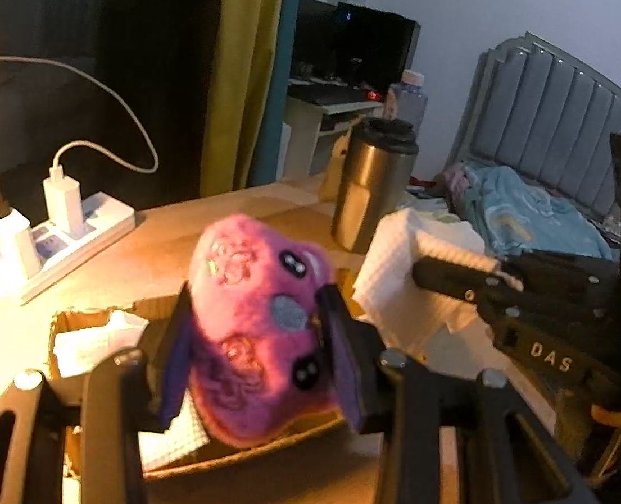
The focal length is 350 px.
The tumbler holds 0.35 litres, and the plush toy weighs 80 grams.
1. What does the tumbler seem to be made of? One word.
Metal
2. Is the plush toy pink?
Yes, the plush toy is pink.
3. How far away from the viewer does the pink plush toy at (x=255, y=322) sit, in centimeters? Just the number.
9.8
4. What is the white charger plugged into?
The white charger is plugged into a white power strip.
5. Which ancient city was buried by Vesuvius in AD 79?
Pompeii
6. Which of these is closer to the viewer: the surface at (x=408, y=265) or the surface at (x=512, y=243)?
surface at (x=408, y=265)
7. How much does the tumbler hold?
0.35 litres
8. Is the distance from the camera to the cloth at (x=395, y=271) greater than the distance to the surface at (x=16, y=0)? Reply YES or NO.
NO
